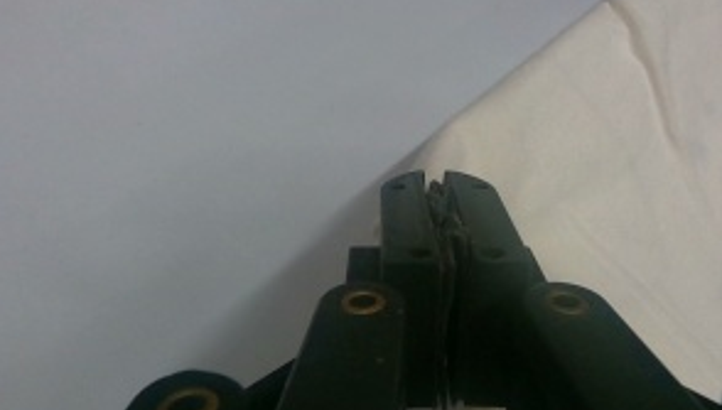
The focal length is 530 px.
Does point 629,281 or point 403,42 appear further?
point 403,42

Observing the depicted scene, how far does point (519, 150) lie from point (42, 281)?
141 millimetres

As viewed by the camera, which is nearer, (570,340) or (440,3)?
(570,340)

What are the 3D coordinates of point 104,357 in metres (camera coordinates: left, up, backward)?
(0.060, -0.036, -0.128)

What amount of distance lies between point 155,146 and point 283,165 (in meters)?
0.039

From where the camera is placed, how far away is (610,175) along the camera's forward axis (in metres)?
0.168

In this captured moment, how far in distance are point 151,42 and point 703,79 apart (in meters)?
0.202

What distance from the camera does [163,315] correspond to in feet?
0.441

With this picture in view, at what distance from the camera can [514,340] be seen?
0.074 meters

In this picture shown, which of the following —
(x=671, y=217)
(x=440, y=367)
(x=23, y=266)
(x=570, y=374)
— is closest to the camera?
(x=570, y=374)

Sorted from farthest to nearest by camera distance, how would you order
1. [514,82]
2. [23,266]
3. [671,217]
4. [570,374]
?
[514,82] → [671,217] → [23,266] → [570,374]

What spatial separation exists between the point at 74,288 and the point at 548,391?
0.120 meters

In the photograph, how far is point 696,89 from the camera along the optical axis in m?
0.191

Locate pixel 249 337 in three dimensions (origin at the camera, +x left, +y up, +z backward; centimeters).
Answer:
(2.7, -3.3, -13.3)

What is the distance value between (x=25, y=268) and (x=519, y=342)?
12.6 centimetres

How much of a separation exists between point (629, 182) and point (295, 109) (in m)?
0.110

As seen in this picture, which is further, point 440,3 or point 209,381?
point 440,3

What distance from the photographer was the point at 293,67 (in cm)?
18.4

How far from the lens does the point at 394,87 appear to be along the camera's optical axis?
0.182 meters

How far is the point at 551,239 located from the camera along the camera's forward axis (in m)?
0.154

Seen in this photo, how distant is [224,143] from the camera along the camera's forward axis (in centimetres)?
16.5

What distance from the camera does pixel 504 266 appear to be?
0.260ft

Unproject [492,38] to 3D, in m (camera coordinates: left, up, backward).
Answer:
(-0.050, 0.064, -0.201)
